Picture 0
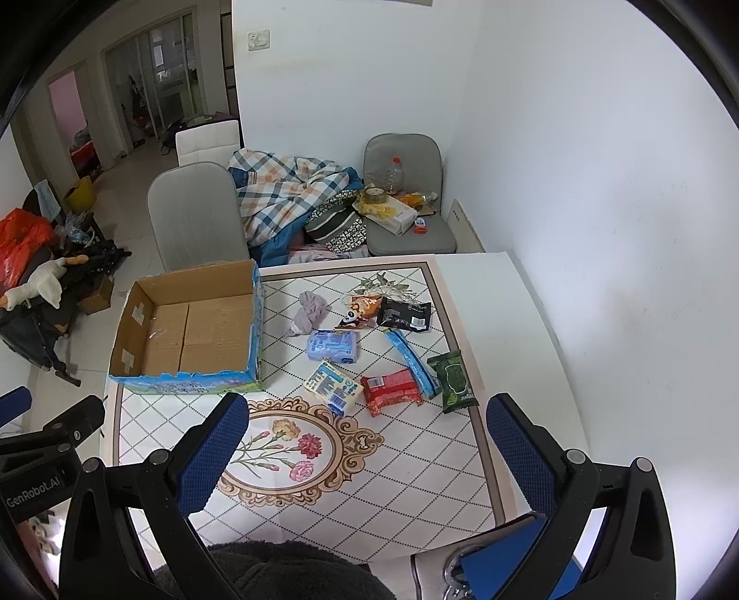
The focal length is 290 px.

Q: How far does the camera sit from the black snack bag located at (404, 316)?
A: 24.2in
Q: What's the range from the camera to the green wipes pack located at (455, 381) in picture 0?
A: 20.3in
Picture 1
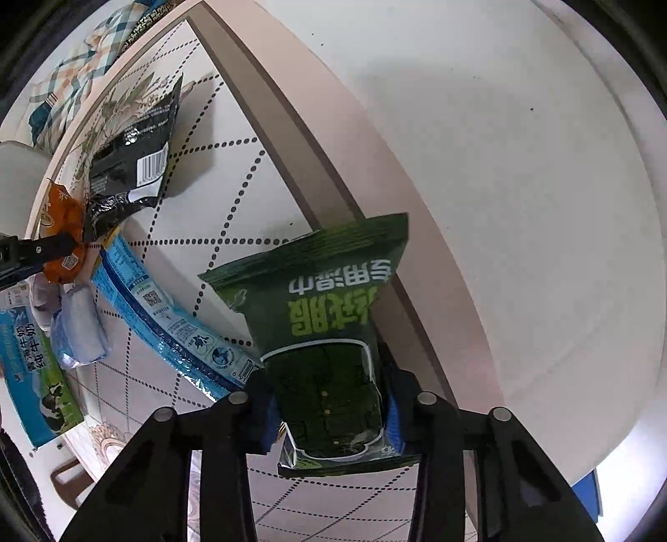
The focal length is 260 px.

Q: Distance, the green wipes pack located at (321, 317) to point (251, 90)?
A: 4.9in
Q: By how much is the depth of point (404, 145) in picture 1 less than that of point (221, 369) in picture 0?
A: 16.8in
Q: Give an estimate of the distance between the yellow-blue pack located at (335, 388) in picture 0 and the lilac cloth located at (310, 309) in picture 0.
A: 7.2in
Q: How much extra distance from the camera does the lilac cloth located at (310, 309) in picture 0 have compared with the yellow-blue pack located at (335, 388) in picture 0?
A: 3.9in
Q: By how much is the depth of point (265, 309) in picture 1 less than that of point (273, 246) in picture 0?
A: 39.7in
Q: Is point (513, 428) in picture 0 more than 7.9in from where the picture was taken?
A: no
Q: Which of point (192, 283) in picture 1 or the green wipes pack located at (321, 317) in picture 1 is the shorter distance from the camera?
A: the green wipes pack located at (321, 317) in picture 1
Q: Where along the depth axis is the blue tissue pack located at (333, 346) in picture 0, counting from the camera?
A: 21.4in
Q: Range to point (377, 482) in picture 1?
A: 5.2in
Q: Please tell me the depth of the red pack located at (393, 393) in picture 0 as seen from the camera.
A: 20.2in
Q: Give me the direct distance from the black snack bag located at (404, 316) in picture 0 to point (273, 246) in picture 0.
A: 28.3in
